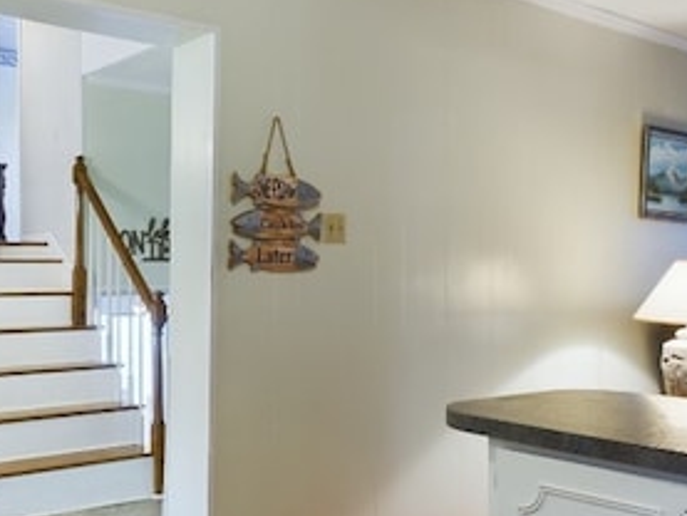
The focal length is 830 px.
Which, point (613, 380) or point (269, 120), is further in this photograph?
point (613, 380)

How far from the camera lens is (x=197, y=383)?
2.79m

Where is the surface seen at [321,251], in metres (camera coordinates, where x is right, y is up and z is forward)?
(-0.09, 0.02, 3.10)

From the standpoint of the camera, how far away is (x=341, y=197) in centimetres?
317

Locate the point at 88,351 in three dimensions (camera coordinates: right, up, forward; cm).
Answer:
(-152, -55, 477)

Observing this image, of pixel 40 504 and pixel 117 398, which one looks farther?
pixel 117 398

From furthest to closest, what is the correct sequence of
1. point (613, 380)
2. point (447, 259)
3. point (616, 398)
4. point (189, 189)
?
point (613, 380) → point (447, 259) → point (189, 189) → point (616, 398)

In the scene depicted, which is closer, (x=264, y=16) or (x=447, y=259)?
(x=264, y=16)

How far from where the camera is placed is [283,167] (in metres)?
2.98

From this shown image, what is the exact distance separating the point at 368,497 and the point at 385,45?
179 cm

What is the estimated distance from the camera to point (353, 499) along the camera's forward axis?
3.22 metres

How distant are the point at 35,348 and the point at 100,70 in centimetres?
215

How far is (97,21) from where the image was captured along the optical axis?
261cm

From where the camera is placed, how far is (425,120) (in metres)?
3.49

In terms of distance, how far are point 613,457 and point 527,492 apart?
231 millimetres

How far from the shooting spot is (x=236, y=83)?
2.86 meters

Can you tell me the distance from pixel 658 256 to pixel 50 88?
4.40 meters

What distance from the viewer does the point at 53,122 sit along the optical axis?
6.14 m

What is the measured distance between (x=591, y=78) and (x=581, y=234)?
0.79m

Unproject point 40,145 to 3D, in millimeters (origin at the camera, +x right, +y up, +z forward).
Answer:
(-2353, 874, 6213)

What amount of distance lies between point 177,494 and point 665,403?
167 cm

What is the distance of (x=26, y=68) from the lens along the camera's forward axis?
6.27 metres

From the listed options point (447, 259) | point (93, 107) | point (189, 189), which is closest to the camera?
point (189, 189)
